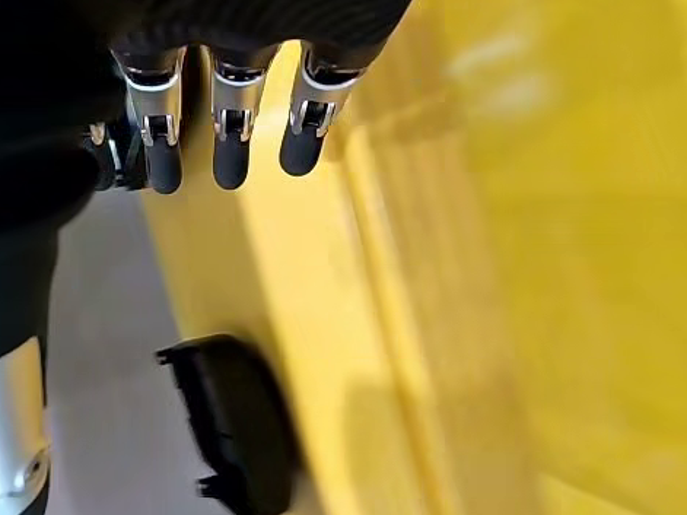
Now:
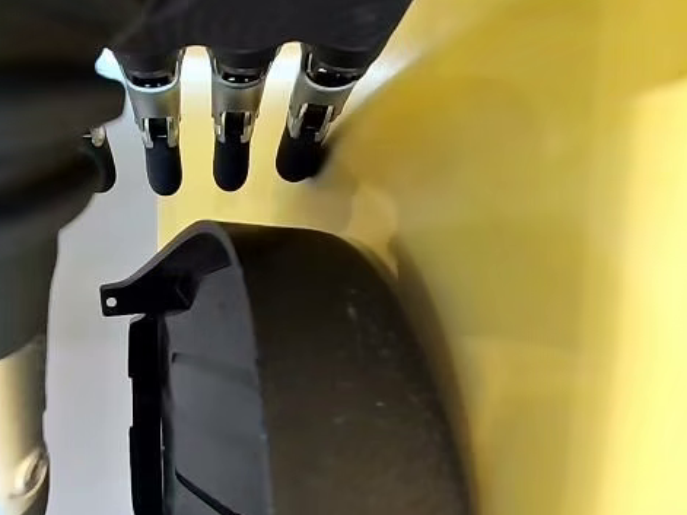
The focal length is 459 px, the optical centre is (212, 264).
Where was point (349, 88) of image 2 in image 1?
on the gripper
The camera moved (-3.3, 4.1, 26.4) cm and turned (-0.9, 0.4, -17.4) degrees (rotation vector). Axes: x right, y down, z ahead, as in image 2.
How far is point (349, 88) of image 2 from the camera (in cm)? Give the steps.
Match in image 1: it moves with the camera, so can't triangulate
Estimated depth ≈ 11.7 cm
